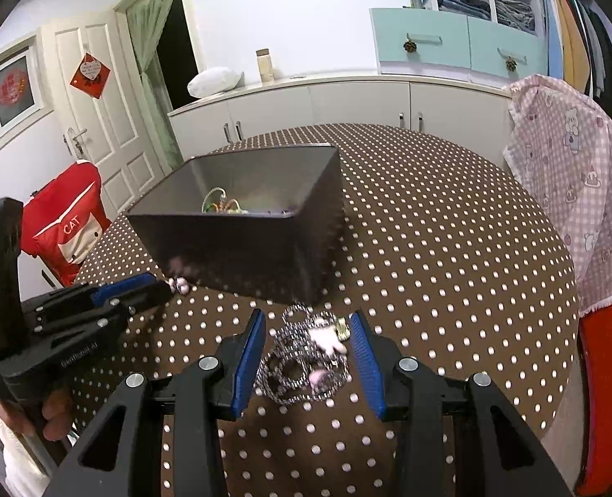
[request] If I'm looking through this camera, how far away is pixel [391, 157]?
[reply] Maybe 29.7 centimetres.
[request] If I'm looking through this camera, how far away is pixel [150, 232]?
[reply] Maybe 15.2 centimetres.
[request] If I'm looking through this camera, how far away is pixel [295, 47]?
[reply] Maybe 105.8 centimetres.
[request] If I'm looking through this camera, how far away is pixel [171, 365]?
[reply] Maybe 13.1 centimetres.
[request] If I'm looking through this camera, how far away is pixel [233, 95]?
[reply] Maybe 91.0 centimetres.
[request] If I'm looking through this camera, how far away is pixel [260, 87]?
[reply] Maybe 86.3 centimetres.
